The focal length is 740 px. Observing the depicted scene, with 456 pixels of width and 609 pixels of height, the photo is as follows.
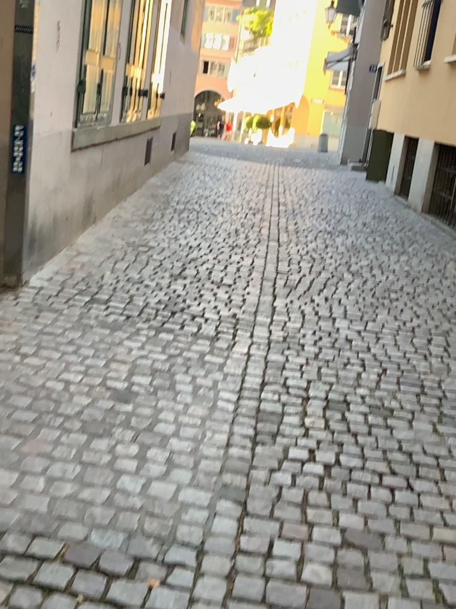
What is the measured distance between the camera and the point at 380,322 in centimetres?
450

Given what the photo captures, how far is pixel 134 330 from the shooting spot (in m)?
3.90

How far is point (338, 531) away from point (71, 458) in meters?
0.91

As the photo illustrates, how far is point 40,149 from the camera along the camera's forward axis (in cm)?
435

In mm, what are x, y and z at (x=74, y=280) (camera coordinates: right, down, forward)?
(-934, -144, 4536)

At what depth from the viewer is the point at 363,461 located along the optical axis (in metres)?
2.78

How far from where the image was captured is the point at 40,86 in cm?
418

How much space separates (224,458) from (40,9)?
2.73 m

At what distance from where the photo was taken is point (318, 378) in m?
3.54

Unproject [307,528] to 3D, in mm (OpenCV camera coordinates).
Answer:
(246, 683, 2334)

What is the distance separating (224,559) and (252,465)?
0.56 metres

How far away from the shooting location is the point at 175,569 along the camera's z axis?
6.81 ft

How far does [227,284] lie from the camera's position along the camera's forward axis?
16.2 ft

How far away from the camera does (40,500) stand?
90.0 inches

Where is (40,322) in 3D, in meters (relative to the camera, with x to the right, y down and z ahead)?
(-0.95, 0.09, 3.76)
